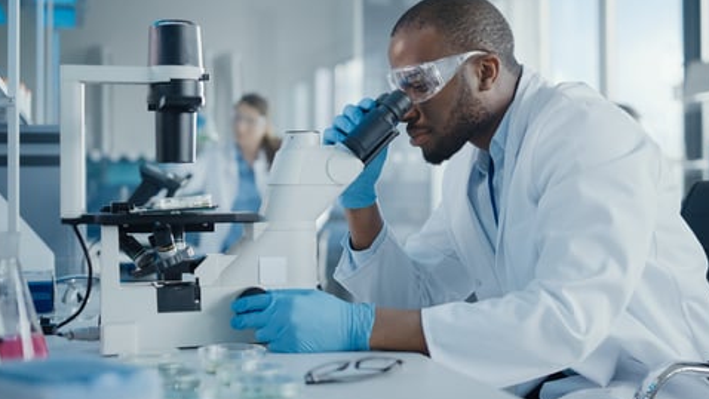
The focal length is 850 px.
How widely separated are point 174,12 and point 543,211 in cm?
513

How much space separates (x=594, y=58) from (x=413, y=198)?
166 centimetres

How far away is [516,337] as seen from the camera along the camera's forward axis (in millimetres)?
1151

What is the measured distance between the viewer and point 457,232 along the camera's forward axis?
1.79 m

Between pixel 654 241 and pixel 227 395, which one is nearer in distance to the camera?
pixel 227 395

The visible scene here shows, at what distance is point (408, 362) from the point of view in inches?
43.8

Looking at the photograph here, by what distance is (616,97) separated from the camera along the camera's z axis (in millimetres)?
5708

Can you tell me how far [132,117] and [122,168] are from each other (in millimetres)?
435

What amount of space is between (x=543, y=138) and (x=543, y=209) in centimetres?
16

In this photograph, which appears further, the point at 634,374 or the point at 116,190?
the point at 116,190

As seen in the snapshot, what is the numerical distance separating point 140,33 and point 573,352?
5.28 metres

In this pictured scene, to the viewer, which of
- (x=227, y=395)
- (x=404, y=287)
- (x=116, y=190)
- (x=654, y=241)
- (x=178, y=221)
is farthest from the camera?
(x=116, y=190)

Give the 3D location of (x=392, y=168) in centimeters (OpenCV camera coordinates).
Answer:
(28, -23, 640)

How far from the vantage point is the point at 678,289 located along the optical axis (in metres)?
1.38

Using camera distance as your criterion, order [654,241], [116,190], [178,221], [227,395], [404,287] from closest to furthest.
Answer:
[227,395] < [178,221] < [654,241] < [404,287] < [116,190]

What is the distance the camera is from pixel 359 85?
6.07 meters

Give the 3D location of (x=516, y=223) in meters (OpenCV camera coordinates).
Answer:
(0.28, 0.04, 1.49)

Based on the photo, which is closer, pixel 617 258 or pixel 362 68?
pixel 617 258

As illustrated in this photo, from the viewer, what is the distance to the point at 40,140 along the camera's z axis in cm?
227

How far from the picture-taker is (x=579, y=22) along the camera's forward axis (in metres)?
6.21

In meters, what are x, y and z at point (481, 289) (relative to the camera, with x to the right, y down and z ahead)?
(0.25, 0.18, 1.71)

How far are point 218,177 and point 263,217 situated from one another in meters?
3.98

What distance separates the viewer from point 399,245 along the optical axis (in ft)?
5.59
